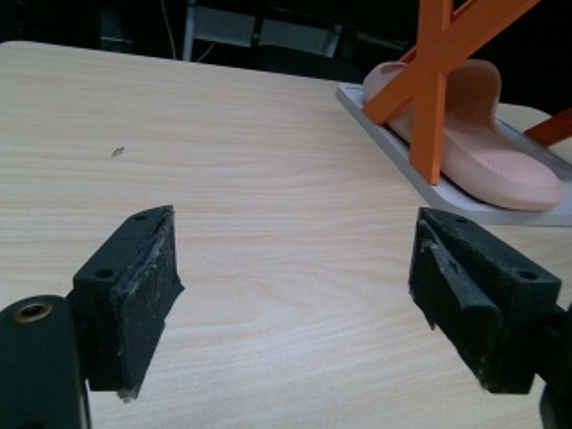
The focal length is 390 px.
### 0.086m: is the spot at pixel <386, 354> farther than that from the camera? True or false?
True.

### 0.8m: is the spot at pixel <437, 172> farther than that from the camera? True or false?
False.

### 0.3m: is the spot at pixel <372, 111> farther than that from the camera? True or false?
True.

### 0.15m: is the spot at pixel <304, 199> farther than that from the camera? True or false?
True.

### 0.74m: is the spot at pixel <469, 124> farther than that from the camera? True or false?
False.

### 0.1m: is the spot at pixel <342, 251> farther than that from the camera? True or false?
True.

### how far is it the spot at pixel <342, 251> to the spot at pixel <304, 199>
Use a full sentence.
The distance separating the spot at pixel <342, 251> and the spot at pixel <304, 199> is roughly 0.054m.

